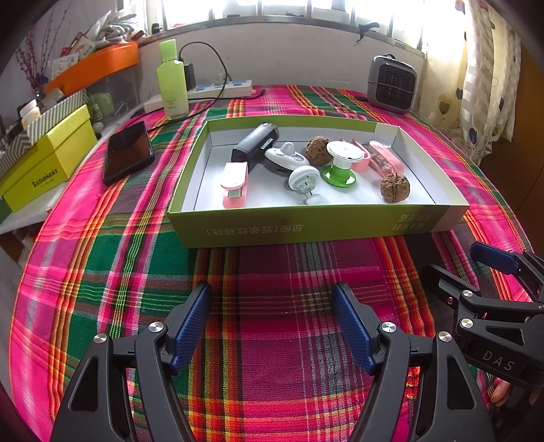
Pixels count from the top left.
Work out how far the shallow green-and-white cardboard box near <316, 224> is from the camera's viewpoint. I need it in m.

0.130

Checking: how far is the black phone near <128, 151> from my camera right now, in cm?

22.1

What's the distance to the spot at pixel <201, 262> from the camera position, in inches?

5.3

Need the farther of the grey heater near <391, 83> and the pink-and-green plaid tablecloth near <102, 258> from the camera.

grey heater

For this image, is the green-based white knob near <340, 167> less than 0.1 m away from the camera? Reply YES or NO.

NO

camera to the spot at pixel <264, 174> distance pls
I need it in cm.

19.0

